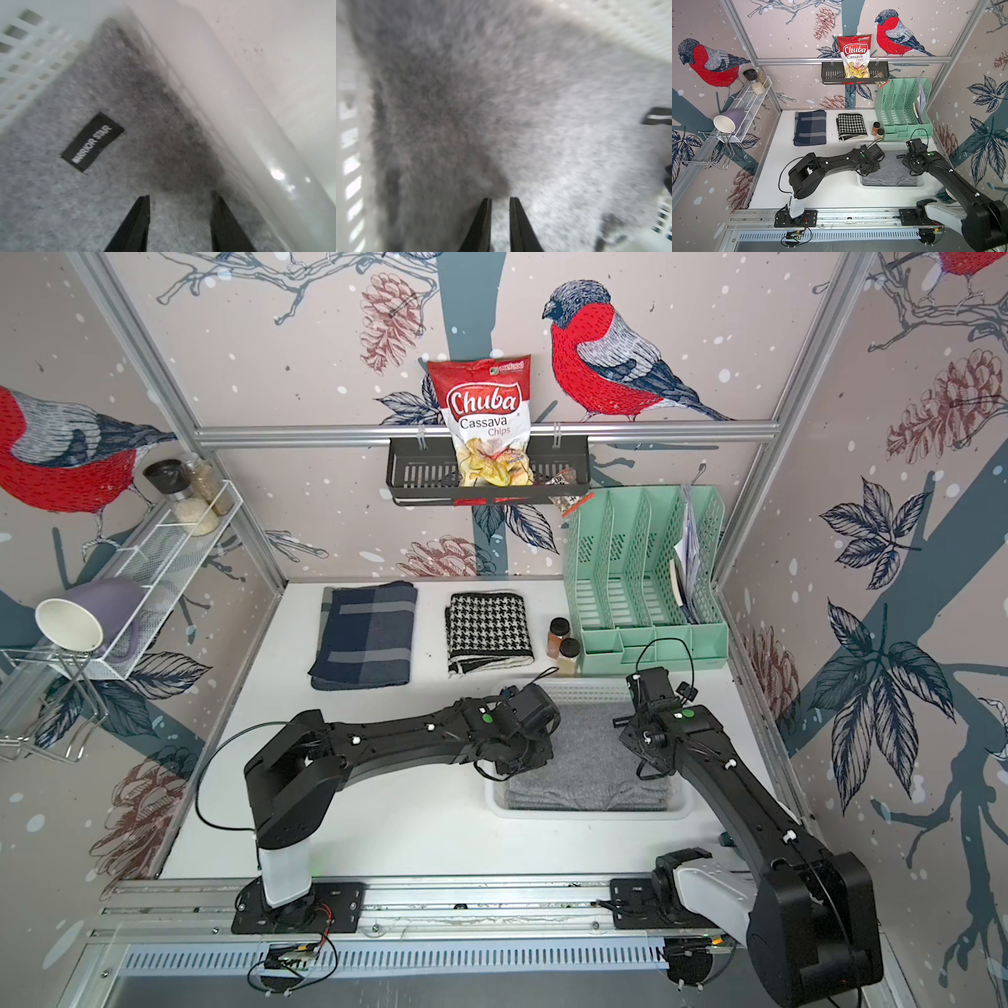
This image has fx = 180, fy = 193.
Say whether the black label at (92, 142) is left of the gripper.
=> Yep
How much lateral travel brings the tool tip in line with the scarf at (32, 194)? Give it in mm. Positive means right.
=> -97
